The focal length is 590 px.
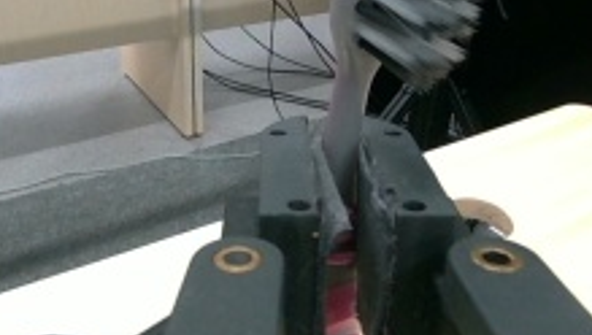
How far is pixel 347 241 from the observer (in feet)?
0.31

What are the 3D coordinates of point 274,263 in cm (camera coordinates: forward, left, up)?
(7.2, 0.3, -1.1)

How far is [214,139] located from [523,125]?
126.2 cm

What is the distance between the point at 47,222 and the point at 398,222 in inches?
56.64

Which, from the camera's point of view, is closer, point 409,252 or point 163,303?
point 409,252

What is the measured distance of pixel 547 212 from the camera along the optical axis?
42.6 cm

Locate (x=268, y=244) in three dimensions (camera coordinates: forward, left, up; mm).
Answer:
(75, 3, -10)

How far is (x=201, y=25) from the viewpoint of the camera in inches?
60.03

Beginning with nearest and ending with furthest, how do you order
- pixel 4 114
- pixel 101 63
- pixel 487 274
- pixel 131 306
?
pixel 487 274 → pixel 131 306 → pixel 4 114 → pixel 101 63

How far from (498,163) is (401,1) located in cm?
42.4

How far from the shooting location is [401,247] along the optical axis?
79 mm

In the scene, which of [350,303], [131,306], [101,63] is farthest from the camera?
[101,63]

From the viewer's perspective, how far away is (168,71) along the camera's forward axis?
1.68 metres

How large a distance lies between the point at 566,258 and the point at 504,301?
1.170ft

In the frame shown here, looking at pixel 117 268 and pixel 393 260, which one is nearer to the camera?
pixel 393 260

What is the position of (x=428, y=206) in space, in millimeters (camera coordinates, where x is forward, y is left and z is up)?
(80, -18, -5)

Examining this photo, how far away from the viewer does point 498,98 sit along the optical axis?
1400 millimetres

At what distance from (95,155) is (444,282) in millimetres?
1659

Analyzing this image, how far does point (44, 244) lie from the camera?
1.32 m

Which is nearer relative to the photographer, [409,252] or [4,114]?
[409,252]

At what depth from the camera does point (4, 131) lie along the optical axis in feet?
5.61

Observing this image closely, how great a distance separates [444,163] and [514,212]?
0.07m

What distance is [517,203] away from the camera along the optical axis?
43.3 cm
